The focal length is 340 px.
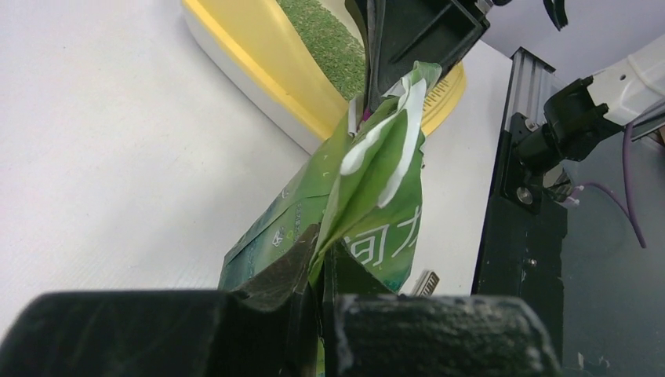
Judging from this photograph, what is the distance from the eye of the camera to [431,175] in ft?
1.605

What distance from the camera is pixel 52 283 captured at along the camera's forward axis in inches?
11.40

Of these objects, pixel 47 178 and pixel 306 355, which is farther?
pixel 47 178

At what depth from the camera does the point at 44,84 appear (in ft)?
1.180

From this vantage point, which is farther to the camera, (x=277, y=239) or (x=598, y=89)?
(x=598, y=89)

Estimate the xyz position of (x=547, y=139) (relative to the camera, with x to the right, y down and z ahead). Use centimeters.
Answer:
(31.8, -8.0, 50.9)

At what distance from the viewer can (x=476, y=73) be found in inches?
25.19

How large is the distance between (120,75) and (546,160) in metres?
0.598

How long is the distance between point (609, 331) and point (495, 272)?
0.194m

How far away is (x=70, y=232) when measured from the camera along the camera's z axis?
1.016 ft

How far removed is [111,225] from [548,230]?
57.4 cm

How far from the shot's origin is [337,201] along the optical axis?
109 mm

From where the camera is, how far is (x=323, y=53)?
1.665ft

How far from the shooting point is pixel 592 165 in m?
0.635

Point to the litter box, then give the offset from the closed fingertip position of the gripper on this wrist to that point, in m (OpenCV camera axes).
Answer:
[259, 67], offset (-0.078, -0.149, 0.209)

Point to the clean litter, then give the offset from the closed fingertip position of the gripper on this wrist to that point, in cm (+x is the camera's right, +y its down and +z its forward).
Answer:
(321, 39), offset (-1.9, -25.2, 37.4)

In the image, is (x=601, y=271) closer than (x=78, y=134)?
No

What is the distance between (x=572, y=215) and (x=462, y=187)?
0.698 feet

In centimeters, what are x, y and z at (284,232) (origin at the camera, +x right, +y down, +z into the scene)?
(-3.0, 2.3, 19.6)
